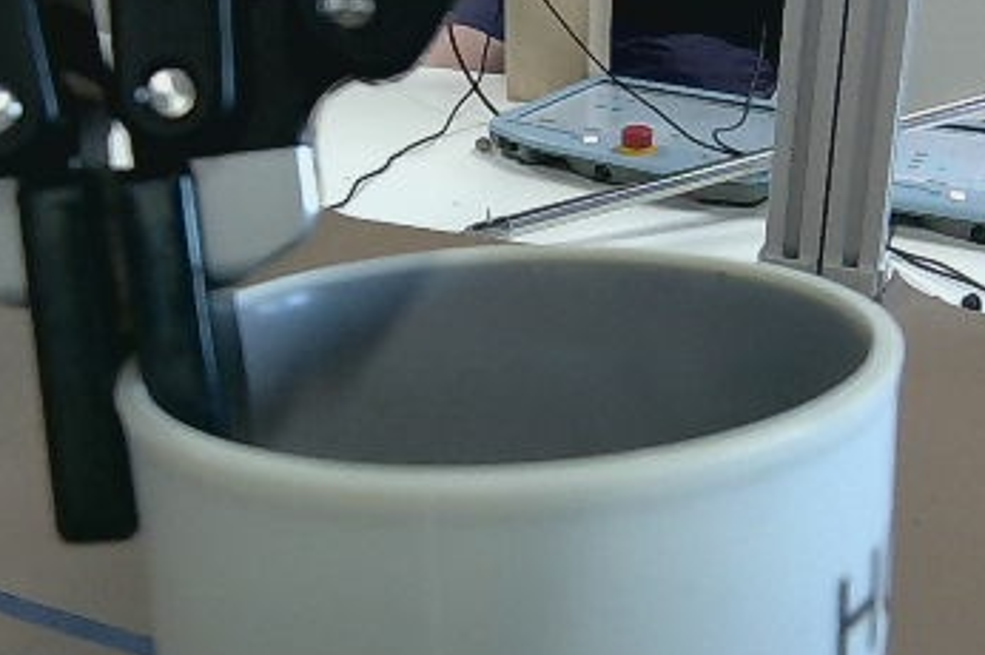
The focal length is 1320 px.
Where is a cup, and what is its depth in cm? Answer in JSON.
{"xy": [522, 579], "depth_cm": 11.3}
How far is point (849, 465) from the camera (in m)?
0.125
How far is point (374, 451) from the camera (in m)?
0.191
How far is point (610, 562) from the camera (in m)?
0.114
